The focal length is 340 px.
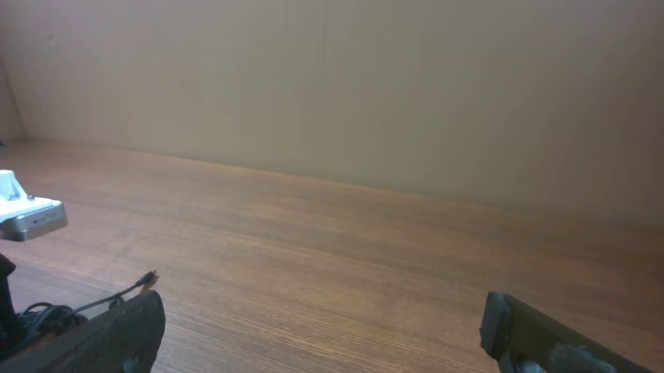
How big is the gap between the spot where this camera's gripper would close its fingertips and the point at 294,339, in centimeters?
24.9

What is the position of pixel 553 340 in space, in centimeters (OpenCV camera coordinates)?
(4.6, 3.2, 6.8)

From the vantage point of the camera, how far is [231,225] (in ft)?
1.633

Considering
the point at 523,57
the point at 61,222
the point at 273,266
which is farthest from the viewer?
the point at 523,57

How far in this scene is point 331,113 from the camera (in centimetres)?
62.0

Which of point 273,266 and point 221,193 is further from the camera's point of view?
point 221,193

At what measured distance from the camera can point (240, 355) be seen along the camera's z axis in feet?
0.976

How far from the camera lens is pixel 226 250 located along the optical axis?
44.3cm

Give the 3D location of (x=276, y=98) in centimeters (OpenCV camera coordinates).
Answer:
(-9.9, -16.5, 64.0)

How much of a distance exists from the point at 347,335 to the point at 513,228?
1.100ft

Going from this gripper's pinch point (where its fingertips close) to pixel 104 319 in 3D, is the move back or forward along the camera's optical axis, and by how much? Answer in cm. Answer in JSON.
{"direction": "back", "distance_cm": 2.3}

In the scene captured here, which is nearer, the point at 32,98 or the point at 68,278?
the point at 68,278

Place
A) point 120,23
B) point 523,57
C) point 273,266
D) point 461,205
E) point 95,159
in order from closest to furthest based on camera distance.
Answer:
point 273,266, point 523,57, point 461,205, point 120,23, point 95,159

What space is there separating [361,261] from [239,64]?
442mm

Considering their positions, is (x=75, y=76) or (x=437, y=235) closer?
(x=437, y=235)

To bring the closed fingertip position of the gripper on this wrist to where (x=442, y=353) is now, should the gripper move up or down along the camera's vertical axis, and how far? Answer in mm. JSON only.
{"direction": "down", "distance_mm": 119}

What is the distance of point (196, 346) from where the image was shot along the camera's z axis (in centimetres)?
30.5

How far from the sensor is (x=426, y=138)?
0.587 metres

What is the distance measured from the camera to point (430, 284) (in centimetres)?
39.1

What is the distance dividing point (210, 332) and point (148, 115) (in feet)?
1.934

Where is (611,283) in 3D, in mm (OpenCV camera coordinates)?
(339, 118, 400)

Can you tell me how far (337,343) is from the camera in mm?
313

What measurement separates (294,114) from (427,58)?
25.7 centimetres

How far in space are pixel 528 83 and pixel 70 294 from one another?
2.179ft

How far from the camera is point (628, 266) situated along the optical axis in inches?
16.93

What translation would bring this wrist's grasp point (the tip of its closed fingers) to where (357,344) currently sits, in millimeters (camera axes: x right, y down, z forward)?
(27, 114, 218)

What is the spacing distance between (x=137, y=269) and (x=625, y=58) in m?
0.705
